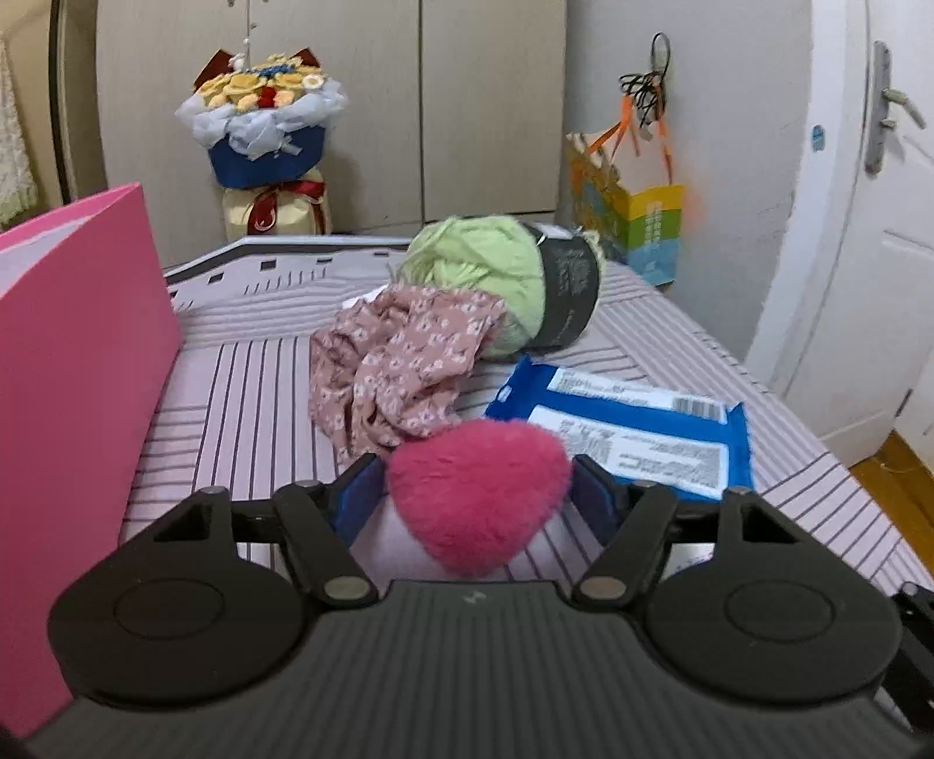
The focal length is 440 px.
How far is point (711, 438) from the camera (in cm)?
17.3
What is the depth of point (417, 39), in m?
0.732
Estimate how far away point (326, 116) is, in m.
0.572
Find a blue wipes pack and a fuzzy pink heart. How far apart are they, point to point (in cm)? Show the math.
Blue wipes pack: at (630, 432), depth ~ 18.3 cm
Fuzzy pink heart: at (478, 495), depth ~ 14.4 cm
Gap across the image ~ 7.0 cm
Depth gap = 18.3 - 14.4 = 3.9 cm
Total distance = sqrt(gap across the image**2 + depth gap**2) = sqrt(7.0**2 + 3.9**2) = 8.0 cm
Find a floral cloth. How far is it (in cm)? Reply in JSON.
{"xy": [396, 362], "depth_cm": 16.8}
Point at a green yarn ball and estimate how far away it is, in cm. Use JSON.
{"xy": [490, 273], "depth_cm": 21.3}
